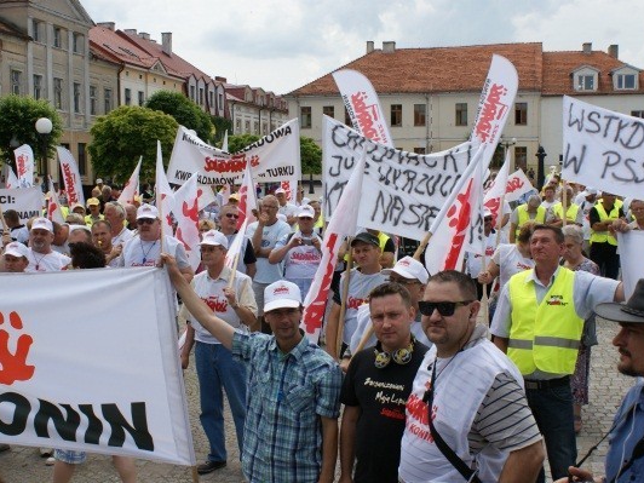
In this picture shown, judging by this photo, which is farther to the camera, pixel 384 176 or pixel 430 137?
pixel 430 137

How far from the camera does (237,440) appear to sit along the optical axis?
22.5ft

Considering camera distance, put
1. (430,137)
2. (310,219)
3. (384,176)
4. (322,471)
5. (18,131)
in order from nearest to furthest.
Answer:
(322,471), (384,176), (310,219), (18,131), (430,137)

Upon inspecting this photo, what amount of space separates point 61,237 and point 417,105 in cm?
5760

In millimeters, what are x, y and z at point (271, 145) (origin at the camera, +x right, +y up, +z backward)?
(-680, 1295, -12048)

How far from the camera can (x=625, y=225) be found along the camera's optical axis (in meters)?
5.34

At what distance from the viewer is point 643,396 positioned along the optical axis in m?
3.03

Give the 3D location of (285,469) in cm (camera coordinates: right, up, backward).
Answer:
(-18, -111, -434)

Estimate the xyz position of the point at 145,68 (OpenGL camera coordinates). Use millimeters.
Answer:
(-13441, 13210, -67893)

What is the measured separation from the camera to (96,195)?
20069 millimetres

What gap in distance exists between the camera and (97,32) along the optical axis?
6784cm

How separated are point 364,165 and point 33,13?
5109 cm

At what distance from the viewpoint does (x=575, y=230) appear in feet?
25.7

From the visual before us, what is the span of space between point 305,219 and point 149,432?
16.4 ft

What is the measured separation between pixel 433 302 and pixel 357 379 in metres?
0.73

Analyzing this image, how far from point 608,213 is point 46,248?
8891 millimetres

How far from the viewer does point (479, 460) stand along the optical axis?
3.51 m

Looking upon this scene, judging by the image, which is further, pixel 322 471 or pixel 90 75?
pixel 90 75

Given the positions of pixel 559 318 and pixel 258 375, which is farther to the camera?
pixel 559 318

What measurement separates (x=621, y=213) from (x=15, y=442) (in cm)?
1152

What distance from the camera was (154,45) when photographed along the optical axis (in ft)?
260

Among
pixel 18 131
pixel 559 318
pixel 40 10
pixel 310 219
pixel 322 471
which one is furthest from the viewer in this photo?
pixel 40 10

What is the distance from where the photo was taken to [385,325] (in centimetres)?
414
